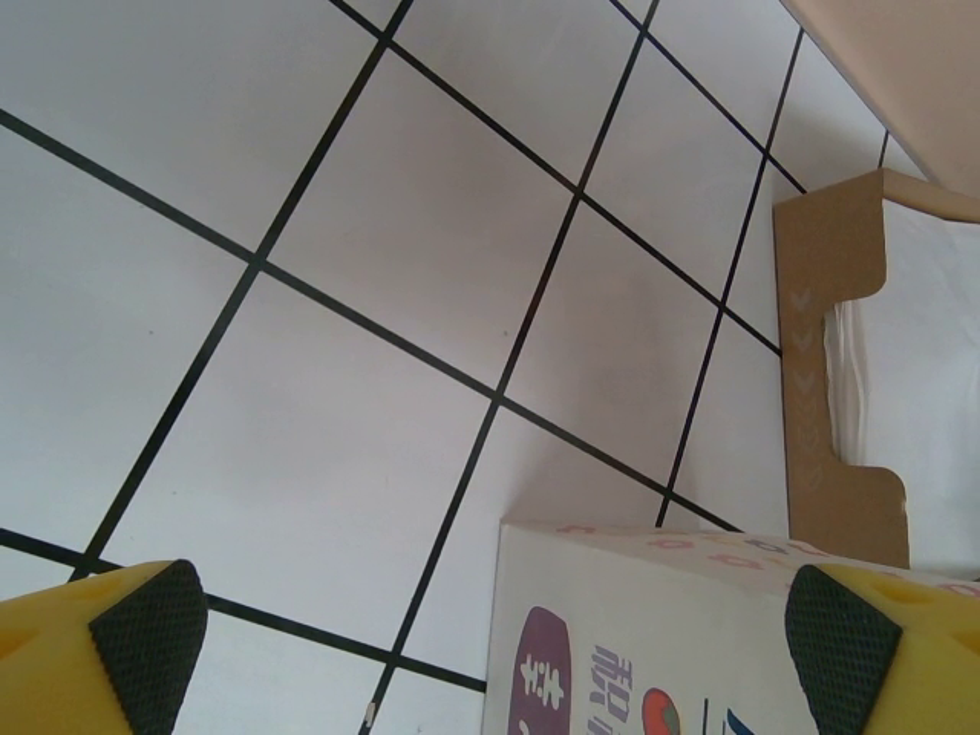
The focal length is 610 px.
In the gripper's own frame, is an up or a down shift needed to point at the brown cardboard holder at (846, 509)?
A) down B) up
A) down

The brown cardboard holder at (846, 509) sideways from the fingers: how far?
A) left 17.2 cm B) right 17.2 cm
B) right 17.2 cm

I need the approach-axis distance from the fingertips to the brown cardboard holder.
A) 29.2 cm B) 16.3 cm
B) 16.3 cm

